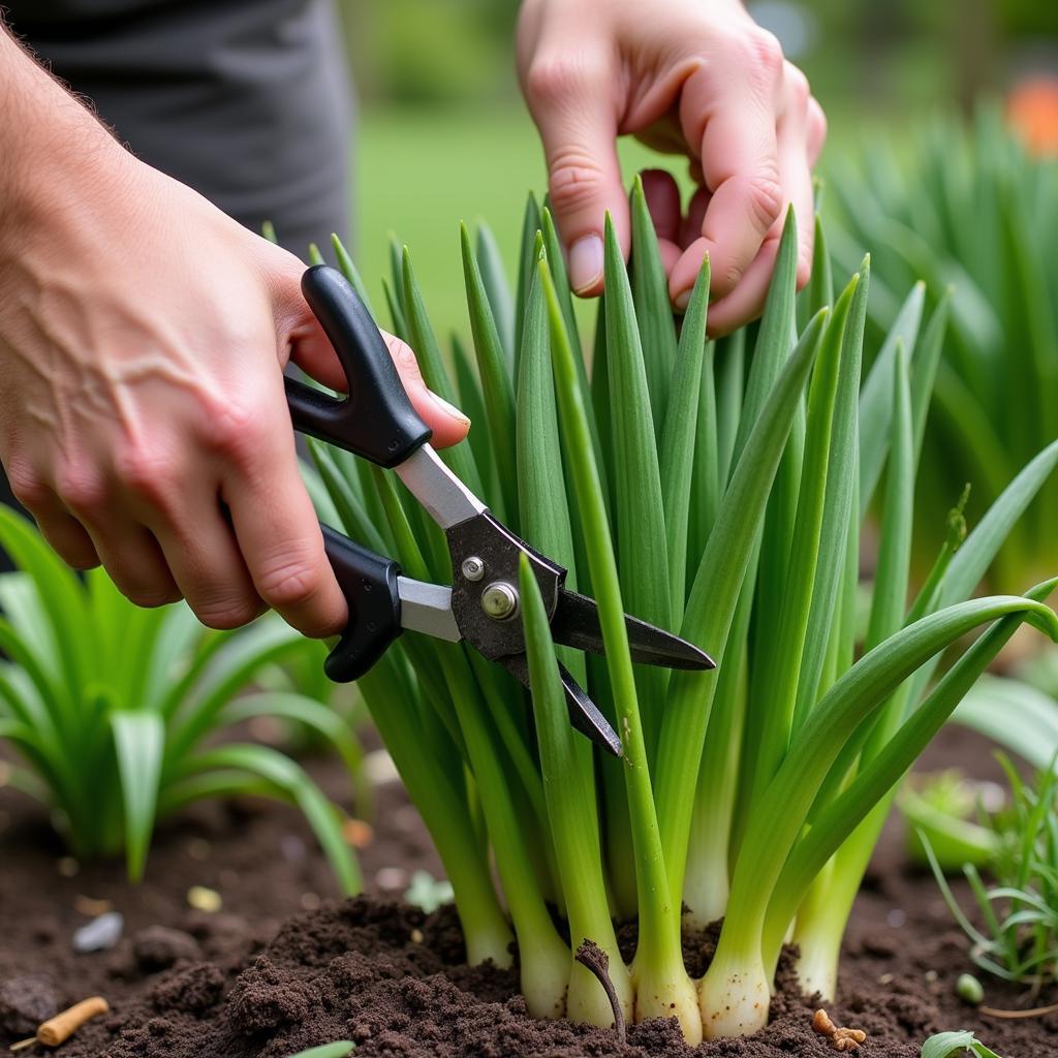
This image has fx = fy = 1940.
> distance camera point (144, 368)
In centimetres, please. Leave out the unit.
59.1
> depth of the green leaf at (720, 600)
In centimetres, please. Leave out the unit.
63.0
> How far from the camera would you say the pruning shears at (463, 527) is, in centimetres? Leave out the unit.
63.9
> What's the depth of the green stalk at (644, 817) in this frame, in centimetres? Leave out the unit.
61.8
> distance camera point (28, 178)
In centimetres, please. Leave out the unit.
60.7
> Estimate how far from the lens point (237, 445) is. In centimetres, please. Leave out the unit.
59.2
> what's the real distance the pruning shears at (463, 527) to the green stalk at (644, 817)
In centimetres, please. Leave out the unit.
11.1
> What's the range from the camera to point (825, 534), in centimetres? Leave out the unit.
65.5
